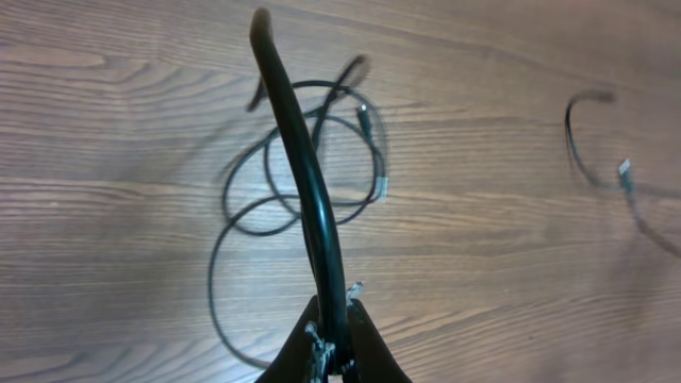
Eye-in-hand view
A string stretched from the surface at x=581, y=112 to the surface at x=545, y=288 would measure 30.3 centimetres.
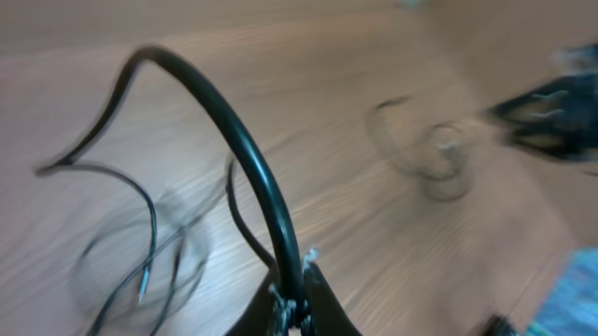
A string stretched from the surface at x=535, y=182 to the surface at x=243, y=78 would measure 81.9 centimetres.
